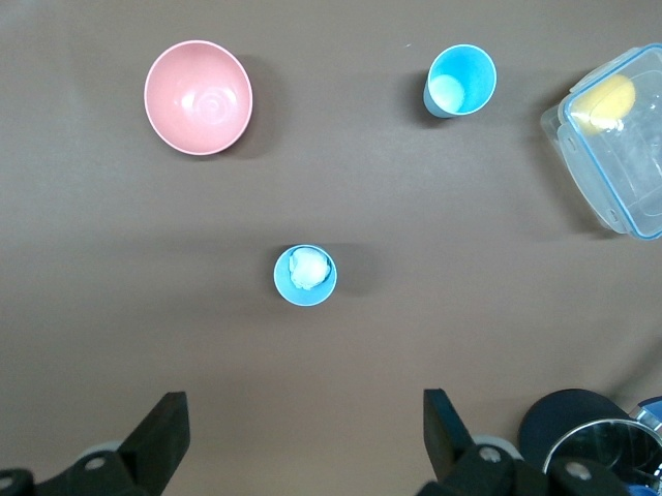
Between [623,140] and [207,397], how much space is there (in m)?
0.65

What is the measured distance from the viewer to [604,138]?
460 mm

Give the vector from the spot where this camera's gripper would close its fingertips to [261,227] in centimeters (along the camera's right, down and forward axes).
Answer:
(-9.0, -9.0, 39.7)

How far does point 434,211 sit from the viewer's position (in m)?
0.55

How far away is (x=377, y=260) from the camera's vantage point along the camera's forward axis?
1.844 ft

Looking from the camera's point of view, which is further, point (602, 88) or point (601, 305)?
point (601, 305)

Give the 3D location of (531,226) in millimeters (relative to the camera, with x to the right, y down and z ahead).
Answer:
(271, -31, 546)

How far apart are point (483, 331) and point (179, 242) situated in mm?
453

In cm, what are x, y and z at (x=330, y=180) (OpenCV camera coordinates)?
(-0.4, -9.5, 54.7)

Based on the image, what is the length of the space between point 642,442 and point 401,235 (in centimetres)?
42.1

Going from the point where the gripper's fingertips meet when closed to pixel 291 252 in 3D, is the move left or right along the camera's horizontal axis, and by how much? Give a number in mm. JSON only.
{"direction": "left", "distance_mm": 46}

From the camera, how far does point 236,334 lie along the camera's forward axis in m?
0.59

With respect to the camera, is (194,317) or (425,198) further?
(194,317)

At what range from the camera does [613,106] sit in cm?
45.5

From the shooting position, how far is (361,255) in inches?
22.13

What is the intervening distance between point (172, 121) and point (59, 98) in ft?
0.56

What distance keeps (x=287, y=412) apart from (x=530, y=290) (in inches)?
15.65

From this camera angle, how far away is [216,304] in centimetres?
58.1

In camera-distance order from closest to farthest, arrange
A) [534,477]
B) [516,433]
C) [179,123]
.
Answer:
[534,477] < [179,123] < [516,433]

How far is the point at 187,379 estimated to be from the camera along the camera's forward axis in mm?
601

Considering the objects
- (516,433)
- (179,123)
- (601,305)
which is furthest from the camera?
(516,433)

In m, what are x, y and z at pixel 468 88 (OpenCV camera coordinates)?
(0.172, -0.206, 0.507)

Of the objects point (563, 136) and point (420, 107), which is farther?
point (420, 107)

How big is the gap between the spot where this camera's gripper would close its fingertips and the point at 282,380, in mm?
458

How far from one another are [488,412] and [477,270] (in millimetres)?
219

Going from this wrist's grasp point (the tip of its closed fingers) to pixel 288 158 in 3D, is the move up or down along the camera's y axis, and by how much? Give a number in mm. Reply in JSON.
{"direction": "up", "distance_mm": 184}

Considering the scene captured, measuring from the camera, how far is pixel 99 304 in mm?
587
